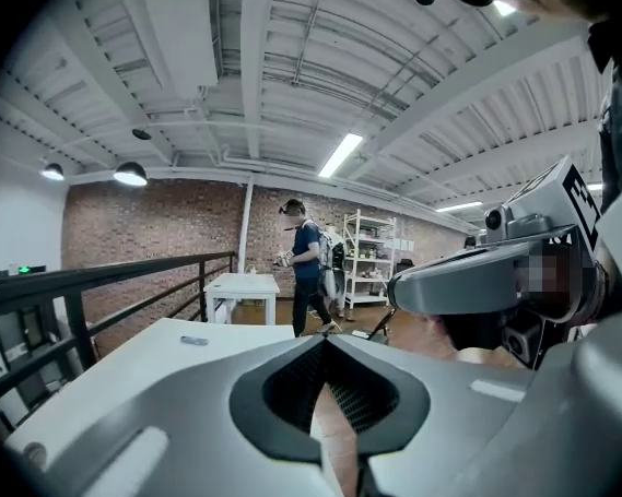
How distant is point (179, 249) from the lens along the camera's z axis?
2.963m

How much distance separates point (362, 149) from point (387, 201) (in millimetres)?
1778

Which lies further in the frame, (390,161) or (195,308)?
(195,308)

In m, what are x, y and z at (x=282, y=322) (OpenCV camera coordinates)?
(-0.452, 1.140, 2.394)

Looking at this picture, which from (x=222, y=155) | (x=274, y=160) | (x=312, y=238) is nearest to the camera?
(x=312, y=238)

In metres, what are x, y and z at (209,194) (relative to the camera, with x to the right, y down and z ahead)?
(-2.108, -1.118, 3.120)

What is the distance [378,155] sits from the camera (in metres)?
2.188

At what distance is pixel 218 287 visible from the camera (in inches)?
49.28

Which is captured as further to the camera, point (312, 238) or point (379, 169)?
point (379, 169)

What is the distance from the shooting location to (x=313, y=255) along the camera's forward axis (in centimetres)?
158.2

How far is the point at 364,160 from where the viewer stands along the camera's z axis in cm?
216.8

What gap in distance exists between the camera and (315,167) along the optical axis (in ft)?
11.648

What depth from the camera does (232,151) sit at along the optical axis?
302.1 centimetres

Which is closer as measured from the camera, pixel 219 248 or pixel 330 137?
pixel 330 137

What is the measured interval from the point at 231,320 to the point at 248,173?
2.735 m

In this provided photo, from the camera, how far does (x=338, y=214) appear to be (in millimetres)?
3727

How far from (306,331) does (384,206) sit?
3392 millimetres

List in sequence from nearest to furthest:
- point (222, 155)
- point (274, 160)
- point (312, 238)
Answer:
point (312, 238) → point (222, 155) → point (274, 160)

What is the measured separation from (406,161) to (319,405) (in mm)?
3835

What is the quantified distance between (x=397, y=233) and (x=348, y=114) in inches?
112.19

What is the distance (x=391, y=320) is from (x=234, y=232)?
3.408m

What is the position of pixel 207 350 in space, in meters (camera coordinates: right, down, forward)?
(-0.353, 0.331, 0.451)

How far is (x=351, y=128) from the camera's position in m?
2.151
